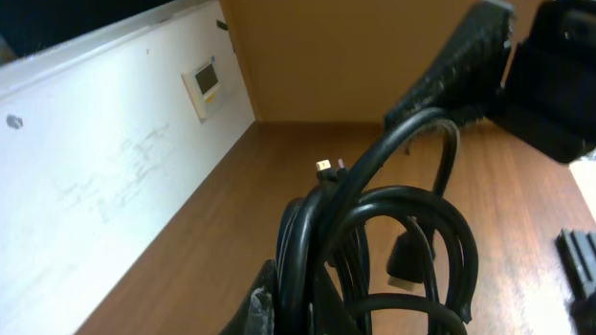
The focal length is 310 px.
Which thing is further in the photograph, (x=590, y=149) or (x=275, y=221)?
(x=275, y=221)

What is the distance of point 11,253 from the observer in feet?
1.452

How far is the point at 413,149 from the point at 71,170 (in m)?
0.704

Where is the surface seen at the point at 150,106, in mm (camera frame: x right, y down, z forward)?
(-307, -127, 648)

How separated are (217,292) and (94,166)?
0.310 meters

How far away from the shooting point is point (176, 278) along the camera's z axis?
58.3cm

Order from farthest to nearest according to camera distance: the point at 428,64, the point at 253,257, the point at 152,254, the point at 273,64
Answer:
the point at 273,64, the point at 428,64, the point at 152,254, the point at 253,257

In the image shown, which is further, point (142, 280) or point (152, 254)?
point (152, 254)

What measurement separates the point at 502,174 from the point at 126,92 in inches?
30.45

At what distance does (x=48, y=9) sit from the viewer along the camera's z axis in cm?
90.9

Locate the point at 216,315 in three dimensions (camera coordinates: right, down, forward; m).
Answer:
(-0.133, 0.242, 0.507)

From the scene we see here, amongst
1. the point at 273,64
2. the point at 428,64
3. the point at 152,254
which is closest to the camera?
the point at 152,254

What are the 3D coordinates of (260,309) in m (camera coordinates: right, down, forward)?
(-0.008, 0.029, 0.064)

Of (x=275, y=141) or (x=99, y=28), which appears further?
(x=275, y=141)

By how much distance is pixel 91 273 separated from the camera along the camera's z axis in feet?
1.803

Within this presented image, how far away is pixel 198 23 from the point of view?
0.763 metres

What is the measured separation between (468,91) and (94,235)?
618 millimetres

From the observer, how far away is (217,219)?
0.690 meters

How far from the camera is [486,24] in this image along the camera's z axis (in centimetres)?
14.6

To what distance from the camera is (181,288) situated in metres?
0.561

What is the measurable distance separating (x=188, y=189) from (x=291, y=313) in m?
0.740

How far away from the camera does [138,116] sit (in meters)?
0.622

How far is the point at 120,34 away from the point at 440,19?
668 mm
